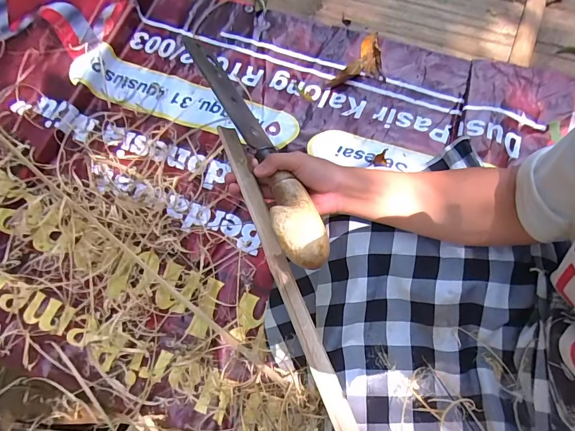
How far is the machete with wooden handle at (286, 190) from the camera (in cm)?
42.4
